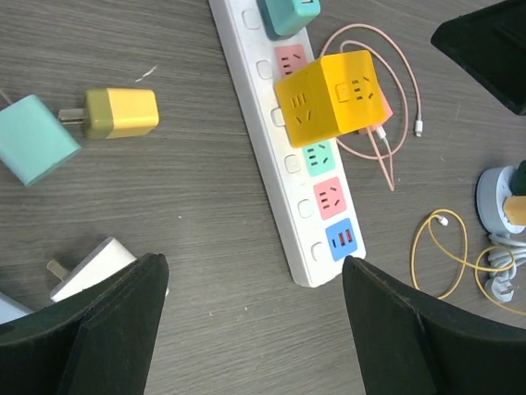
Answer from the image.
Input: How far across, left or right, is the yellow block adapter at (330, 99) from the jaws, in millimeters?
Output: right by 55 mm
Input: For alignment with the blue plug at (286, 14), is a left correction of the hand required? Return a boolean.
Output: false
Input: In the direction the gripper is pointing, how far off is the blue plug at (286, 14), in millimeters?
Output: 219 mm
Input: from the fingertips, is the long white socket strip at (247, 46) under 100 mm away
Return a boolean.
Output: false
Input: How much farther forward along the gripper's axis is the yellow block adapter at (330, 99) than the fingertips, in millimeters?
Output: 156 mm
